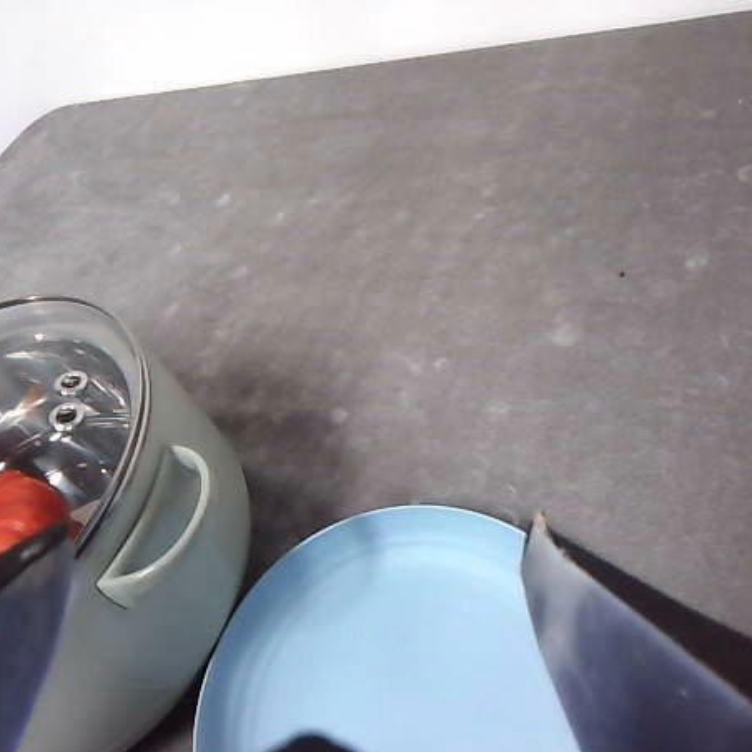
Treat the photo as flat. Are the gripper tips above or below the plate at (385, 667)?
above

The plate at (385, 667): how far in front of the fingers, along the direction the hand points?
179 mm

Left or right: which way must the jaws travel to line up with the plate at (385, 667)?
right

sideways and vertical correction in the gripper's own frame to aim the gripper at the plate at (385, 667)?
right 42 mm and down 184 mm

